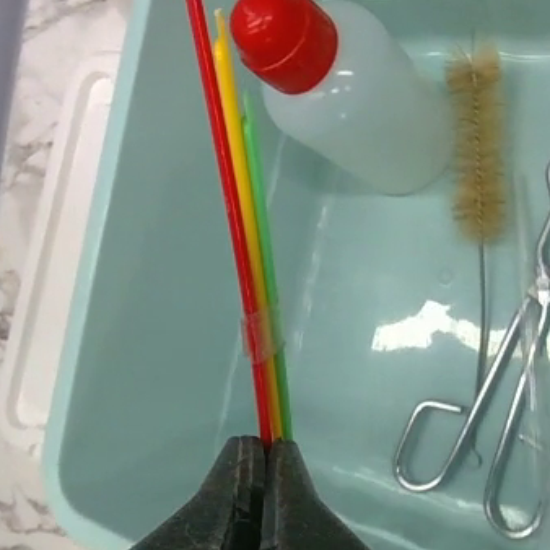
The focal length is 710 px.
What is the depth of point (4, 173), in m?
0.547
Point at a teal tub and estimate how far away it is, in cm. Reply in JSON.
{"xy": [373, 256], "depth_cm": 38.2}
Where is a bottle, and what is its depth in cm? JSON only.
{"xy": [353, 104], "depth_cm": 28.5}
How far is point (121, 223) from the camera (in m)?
0.295
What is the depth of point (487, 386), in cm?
34.3
